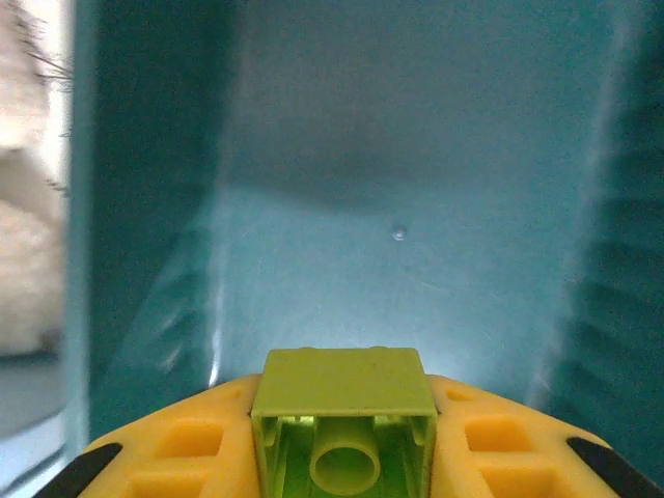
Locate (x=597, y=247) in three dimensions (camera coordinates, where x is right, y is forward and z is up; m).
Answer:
(0.094, 0.144, 0.001)

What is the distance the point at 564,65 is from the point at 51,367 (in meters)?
0.20

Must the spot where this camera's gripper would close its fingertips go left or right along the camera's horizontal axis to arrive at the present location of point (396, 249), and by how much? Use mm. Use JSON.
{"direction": "right", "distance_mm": 21}

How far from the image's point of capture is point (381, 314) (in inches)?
6.09

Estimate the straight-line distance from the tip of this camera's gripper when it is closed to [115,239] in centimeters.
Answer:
6.5

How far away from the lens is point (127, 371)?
106mm

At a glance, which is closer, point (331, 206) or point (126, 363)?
point (126, 363)

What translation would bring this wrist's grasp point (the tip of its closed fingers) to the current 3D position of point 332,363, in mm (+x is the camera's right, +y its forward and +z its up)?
(-2, -15, 12)

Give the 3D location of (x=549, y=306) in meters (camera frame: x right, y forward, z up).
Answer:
(0.081, 0.152, -0.022)

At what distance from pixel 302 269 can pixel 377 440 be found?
3.11 inches

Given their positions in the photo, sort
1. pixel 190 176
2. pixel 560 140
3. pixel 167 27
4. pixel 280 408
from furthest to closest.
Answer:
pixel 560 140 → pixel 190 176 → pixel 167 27 → pixel 280 408

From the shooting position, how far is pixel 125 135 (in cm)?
9.1

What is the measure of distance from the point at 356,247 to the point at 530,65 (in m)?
0.09

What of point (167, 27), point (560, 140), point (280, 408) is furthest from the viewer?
point (560, 140)

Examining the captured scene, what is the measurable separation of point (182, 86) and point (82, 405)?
84 millimetres

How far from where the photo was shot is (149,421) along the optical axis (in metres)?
0.07

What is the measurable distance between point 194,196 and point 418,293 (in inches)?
3.41

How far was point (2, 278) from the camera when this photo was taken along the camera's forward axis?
0.386ft

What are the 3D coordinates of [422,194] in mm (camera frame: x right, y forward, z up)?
(32, 146, 20)

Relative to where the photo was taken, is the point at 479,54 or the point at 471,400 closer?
the point at 471,400

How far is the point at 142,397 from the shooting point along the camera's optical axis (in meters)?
0.12

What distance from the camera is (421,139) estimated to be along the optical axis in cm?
14.3

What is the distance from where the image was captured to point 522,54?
137 mm

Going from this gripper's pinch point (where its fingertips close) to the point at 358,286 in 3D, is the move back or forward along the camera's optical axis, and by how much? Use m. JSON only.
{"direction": "forward", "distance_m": 0.059}

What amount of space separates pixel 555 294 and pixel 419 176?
68 millimetres

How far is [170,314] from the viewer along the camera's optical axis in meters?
0.12
